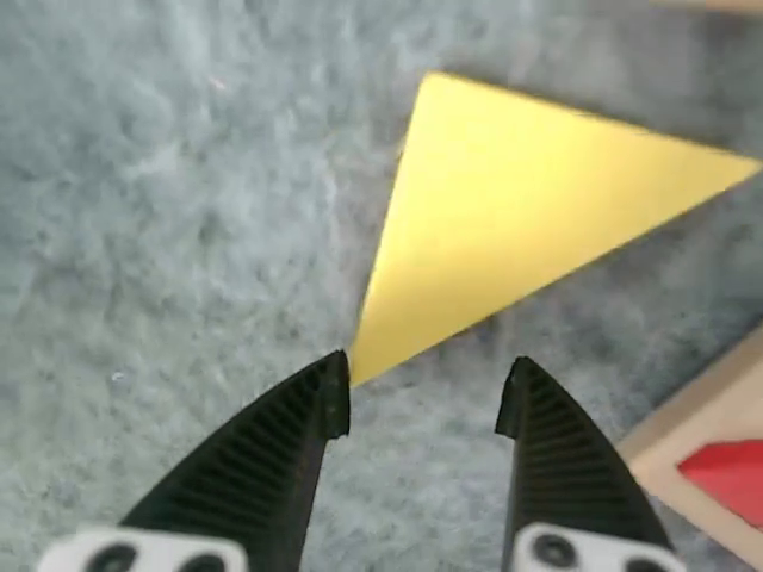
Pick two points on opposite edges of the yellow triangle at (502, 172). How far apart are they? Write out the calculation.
Real span ≈ 4.7 cm
Endpoints: (451, 76), (558, 277)
Span in pixels = √((558 − 451)² + (277 − 76)²) = 228 px
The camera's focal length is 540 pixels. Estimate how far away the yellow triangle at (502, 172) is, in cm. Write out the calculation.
Distance from the camera = focal length × real span / span in pixels = 540 × 4.7 / 228 = 11.1 cm
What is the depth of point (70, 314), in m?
0.130
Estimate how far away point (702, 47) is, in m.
0.104
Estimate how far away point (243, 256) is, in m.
0.124
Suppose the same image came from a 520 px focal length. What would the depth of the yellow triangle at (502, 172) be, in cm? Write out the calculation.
Distance from the camera = focal length × real span / span in pixels = 520 × 4.7 / 228 = 10.7 cm
